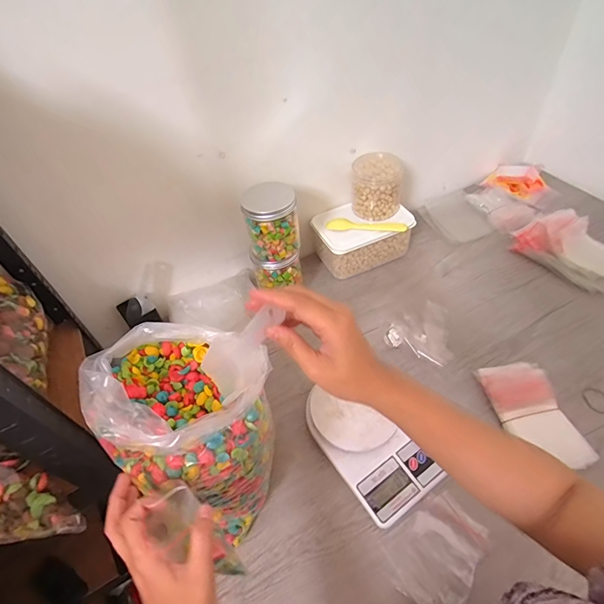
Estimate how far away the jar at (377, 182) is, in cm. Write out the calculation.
Opposite edges: (377, 151), (377, 221)
Real span ≈ 14.2 cm
Apparent span = 221 - 151 = 70 px
Focal length ≈ 380 px
Depth = focal length · real span / apparent span = 380 · 14.2 / 70 = 77.1 cm
